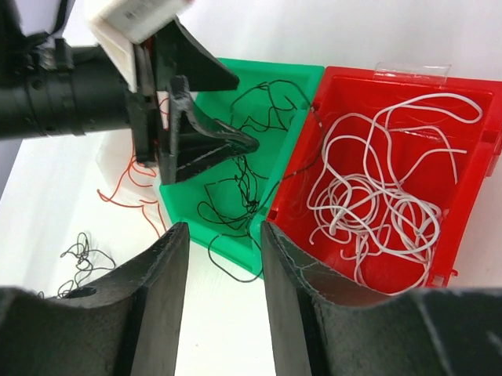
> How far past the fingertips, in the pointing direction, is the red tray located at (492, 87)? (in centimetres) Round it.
9 centimetres
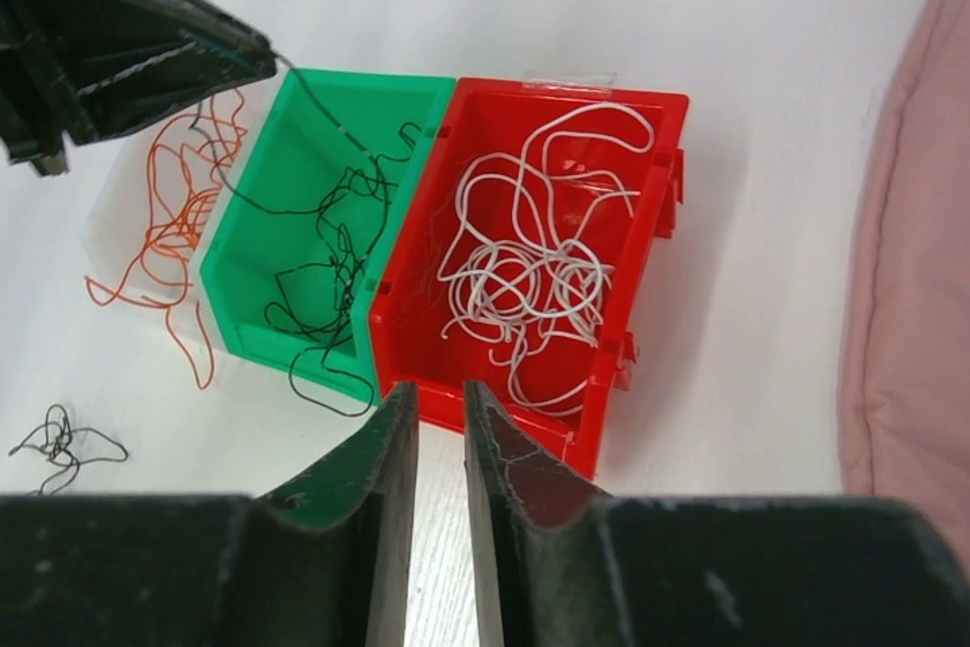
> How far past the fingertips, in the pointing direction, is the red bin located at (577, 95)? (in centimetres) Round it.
18 centimetres
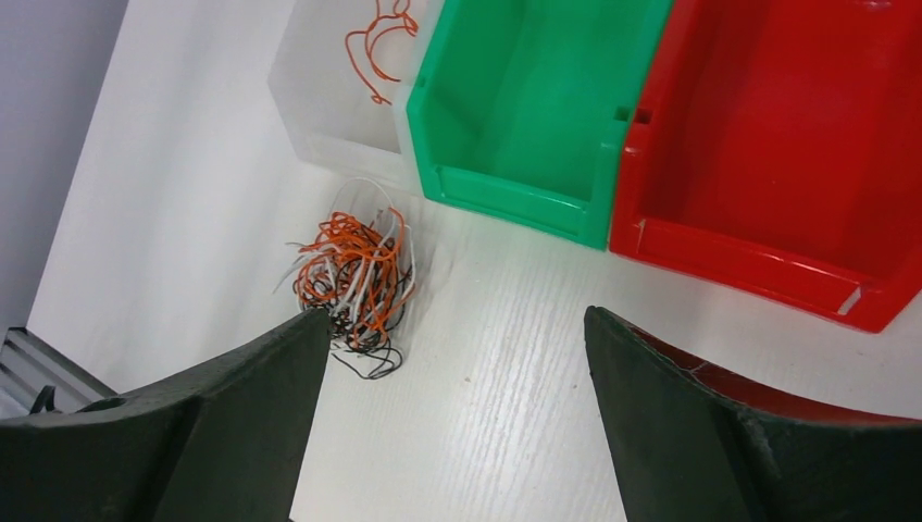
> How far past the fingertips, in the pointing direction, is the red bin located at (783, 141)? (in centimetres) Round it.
12 centimetres
